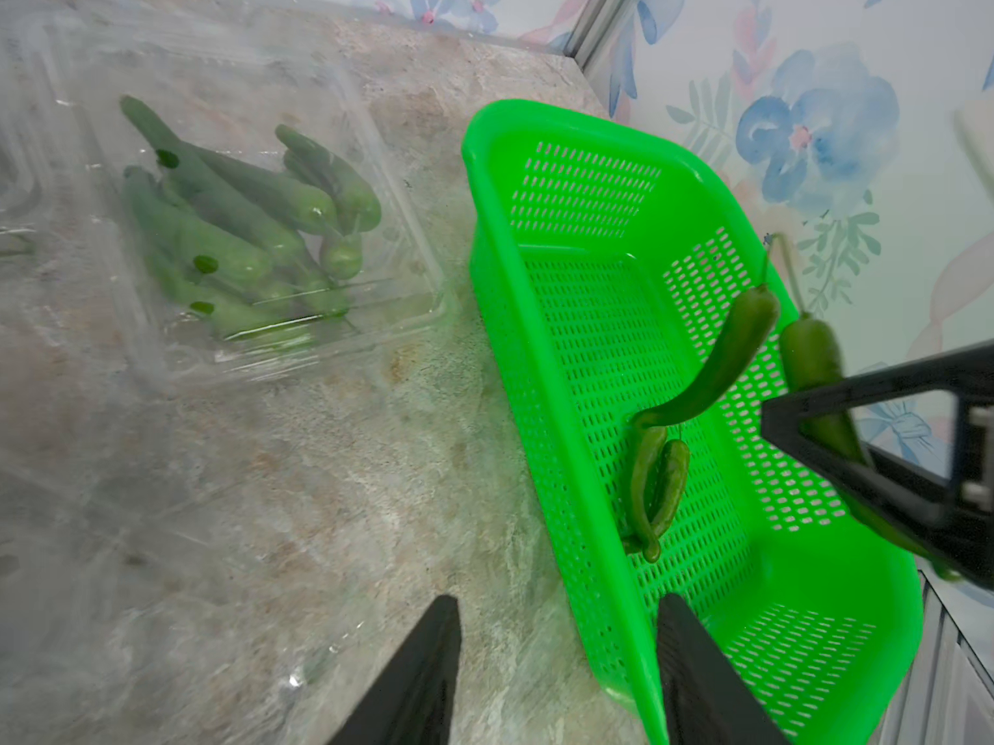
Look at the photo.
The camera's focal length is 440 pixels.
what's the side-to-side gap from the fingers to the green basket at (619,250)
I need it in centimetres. It comes to 5.8 centimetres to the right.
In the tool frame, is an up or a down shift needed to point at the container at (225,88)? Go up.
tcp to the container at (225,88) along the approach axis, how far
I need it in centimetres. I'd say 26.1 centimetres.
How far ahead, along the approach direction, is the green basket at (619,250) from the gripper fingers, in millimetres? That'd be 359 millimetres.
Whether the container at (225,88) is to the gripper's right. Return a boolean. False
